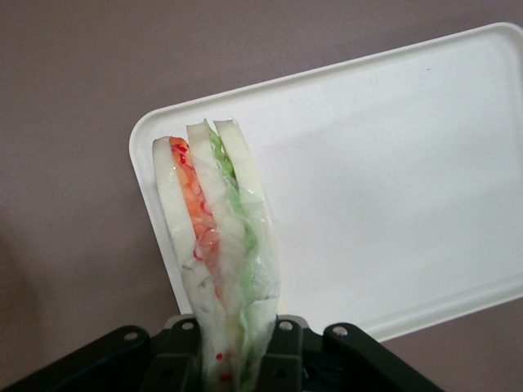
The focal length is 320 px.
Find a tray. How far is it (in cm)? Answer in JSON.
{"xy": [392, 188], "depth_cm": 30.6}
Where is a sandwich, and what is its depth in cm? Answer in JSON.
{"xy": [216, 246], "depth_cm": 12.1}
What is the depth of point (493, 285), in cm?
32.7
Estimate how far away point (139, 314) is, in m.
0.298
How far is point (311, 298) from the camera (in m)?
0.309
